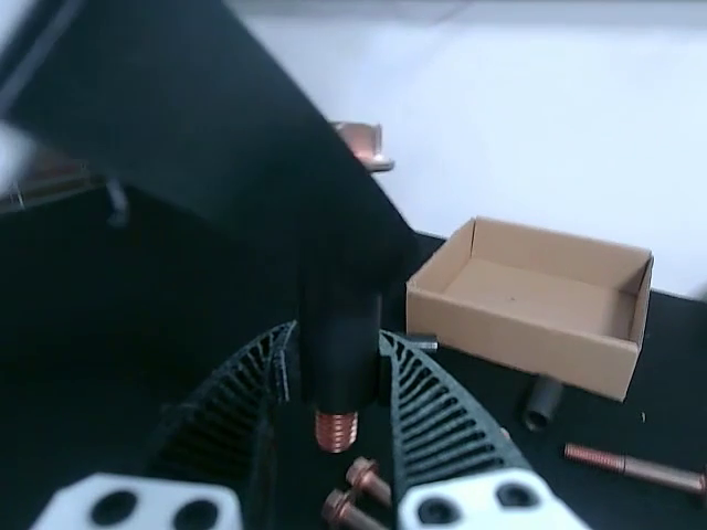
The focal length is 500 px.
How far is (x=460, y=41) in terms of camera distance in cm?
34.5

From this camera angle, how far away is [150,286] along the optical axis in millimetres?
357

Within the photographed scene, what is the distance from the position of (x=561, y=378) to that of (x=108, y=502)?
236 mm

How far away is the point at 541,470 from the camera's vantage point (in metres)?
0.21

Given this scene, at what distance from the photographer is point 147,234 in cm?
44.3

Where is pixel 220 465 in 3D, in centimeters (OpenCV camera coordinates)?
(-2.1, 3.4, 8.3)

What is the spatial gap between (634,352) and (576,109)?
170 millimetres

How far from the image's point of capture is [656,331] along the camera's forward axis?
0.977 ft

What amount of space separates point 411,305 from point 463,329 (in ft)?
0.10

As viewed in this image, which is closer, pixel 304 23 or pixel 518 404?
pixel 518 404

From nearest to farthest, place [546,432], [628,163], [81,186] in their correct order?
[546,432] < [628,163] < [81,186]

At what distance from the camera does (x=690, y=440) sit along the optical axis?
221 millimetres

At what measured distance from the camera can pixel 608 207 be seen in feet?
1.11

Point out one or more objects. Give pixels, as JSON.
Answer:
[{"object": "black sleeve", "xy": [337, 369]}]

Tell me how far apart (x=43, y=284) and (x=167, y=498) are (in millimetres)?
356

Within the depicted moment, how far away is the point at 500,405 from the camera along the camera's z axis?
0.25 m

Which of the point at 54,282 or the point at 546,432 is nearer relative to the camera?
the point at 546,432

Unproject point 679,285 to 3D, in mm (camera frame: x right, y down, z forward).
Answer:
(219, 18, 333)
